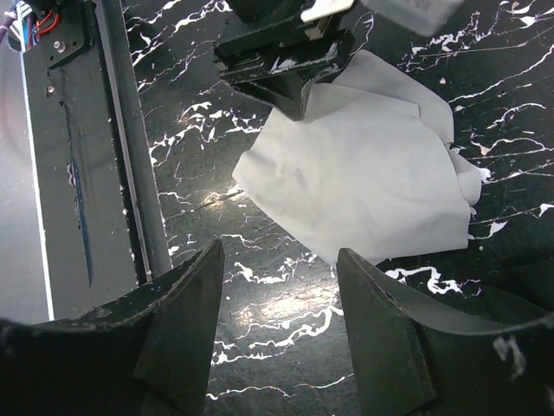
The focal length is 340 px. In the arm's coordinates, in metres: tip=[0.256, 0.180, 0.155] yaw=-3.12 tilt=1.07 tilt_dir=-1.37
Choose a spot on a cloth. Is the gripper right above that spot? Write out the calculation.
Cloth: pixel (360, 177)
Spot straight below the gripper: (329, 262)
Offset right in the picture ≈ 0.028 m
Offset up in the picture ≈ 0.070 m
Picture right, in the arm's axes = (cos(yaw), sin(yaw)) = (cos(-3.12), sin(-3.12)) = (-1.000, -0.022)
Picture up, in the arm's axes = (-sin(yaw), cos(yaw)) = (0.022, -1.000)
Move = offset right * picture right + offset up * picture up = 0.028 * (-1.000, -0.022) + 0.070 * (0.022, -1.000) = (-0.026, -0.071) m
New position = tip + move = (0.256, 0.180) + (-0.026, -0.071) = (0.230, 0.109) m
Length of the move = sqrt((-0.026)^2 + (-0.071)^2) = 0.076 m
Lined up (within 0.02 m)? 0.076 >= 0.02, so no
